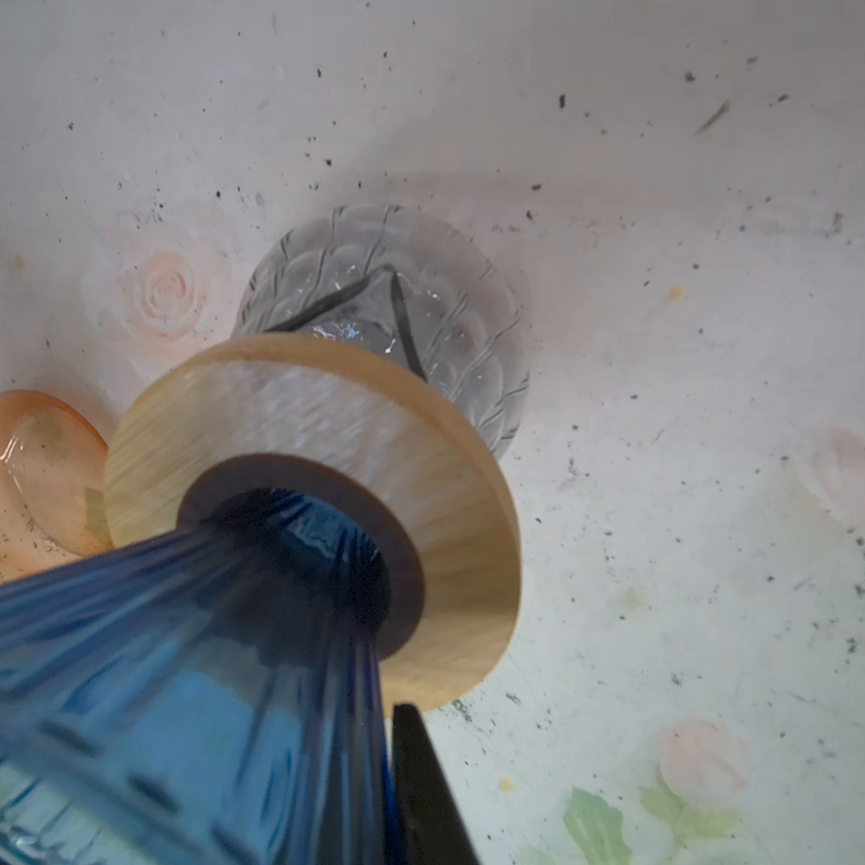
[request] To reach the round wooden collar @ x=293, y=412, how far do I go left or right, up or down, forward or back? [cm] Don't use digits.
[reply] Left one centimetre, then up five centimetres, then forward three centimetres
